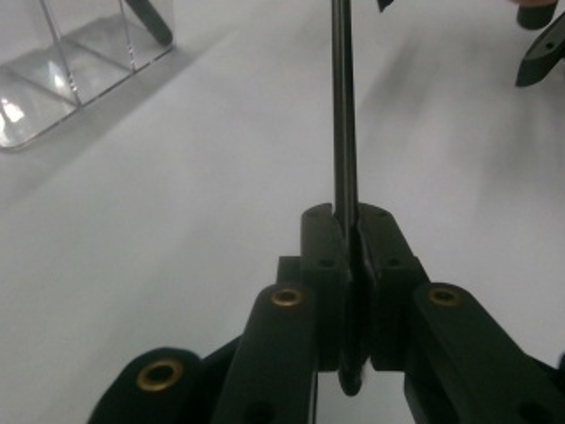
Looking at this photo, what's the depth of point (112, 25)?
It's roughly 0.202 m from the lens.
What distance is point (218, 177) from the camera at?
Its depth is about 0.200 m.
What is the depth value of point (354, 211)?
0.101 m.
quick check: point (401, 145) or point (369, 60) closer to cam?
Pretty sure it's point (401, 145).
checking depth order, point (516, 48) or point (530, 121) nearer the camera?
Looks like point (530, 121).
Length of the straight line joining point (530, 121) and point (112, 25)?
Approximately 0.281 m.
